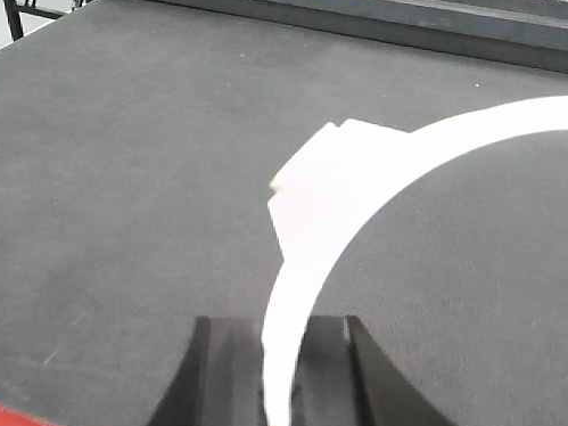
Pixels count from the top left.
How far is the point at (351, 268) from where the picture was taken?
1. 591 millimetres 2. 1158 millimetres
1. 591 millimetres
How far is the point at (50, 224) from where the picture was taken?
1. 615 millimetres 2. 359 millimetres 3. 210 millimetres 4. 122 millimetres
1. 615 millimetres
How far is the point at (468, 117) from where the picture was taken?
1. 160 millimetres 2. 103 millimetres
2. 103 millimetres
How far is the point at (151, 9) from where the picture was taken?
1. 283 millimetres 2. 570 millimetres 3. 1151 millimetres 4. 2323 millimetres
3. 1151 millimetres
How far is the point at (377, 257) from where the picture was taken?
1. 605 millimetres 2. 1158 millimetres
1. 605 millimetres
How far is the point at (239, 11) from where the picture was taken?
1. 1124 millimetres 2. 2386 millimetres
1. 1124 millimetres
